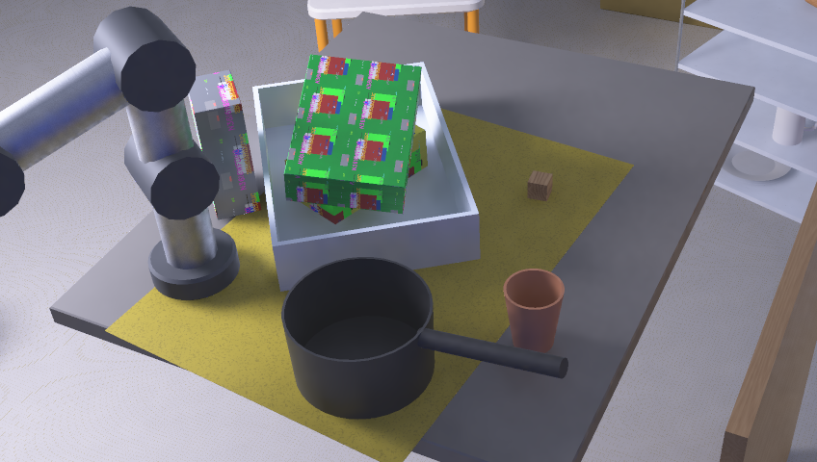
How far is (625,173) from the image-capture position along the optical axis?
5.073ft

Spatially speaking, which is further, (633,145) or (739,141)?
(739,141)

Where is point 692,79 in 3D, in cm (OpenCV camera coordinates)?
(44.4, -23.7, 172.3)

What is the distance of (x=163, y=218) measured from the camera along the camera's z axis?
4.415ft

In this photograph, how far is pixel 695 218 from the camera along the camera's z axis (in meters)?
1.489

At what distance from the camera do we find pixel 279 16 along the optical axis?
3.655 m

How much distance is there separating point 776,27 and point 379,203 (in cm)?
147.5

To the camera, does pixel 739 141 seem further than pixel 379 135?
Yes

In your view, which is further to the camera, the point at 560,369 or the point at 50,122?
the point at 50,122

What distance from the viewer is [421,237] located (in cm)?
138.6

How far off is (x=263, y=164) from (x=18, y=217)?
1.633 metres

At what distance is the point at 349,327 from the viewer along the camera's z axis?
133.7 cm

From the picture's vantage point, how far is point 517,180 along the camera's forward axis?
1.550 m

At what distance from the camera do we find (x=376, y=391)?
1.202 meters

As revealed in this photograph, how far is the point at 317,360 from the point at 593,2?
266.6 centimetres

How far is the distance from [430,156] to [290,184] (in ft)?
0.892

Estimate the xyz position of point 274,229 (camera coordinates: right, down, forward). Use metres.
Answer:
(-0.168, -0.002, 1.380)
